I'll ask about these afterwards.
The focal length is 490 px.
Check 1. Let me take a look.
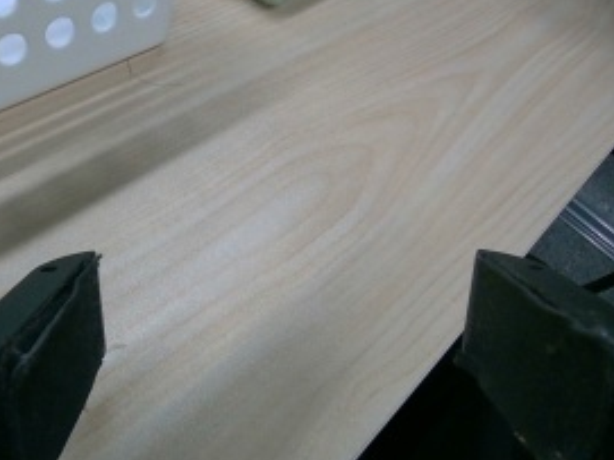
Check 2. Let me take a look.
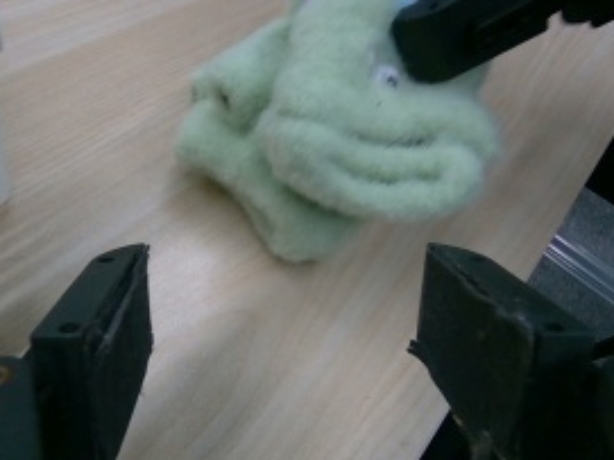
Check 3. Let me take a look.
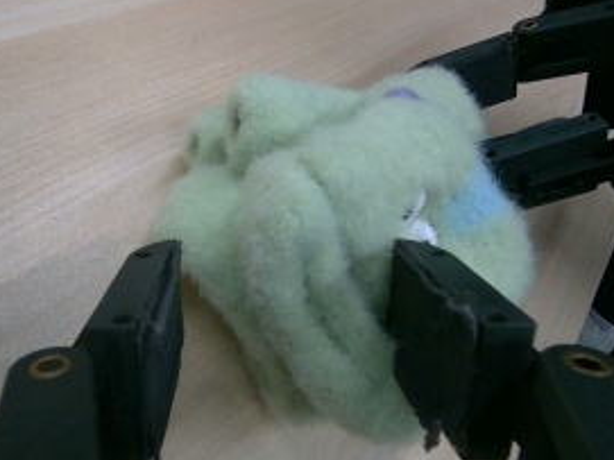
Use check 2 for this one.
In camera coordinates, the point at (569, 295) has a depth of 116.2cm.
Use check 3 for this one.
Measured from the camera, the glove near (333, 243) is 10.1cm away.
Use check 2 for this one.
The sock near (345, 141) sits 13.4cm from the camera.
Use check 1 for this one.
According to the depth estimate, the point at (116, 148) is 14.2cm from the camera.
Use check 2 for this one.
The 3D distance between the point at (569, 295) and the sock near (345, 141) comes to 118.7cm.
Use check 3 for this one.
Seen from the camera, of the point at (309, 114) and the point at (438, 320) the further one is the point at (309, 114).
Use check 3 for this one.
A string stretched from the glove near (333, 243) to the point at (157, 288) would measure 3.9cm.
